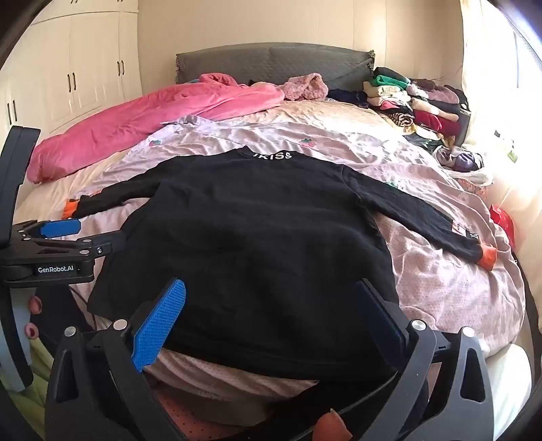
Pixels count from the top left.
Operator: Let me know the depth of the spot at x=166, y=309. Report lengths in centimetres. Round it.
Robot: 9 cm.
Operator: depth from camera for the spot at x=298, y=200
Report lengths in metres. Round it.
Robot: 0.36 m.
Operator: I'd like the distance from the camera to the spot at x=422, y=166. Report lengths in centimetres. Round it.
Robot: 46 cm.
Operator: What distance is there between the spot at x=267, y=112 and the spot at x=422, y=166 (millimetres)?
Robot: 874 mm.
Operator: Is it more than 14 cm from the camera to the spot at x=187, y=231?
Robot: Yes.
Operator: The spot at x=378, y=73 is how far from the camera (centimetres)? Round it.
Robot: 129 cm.
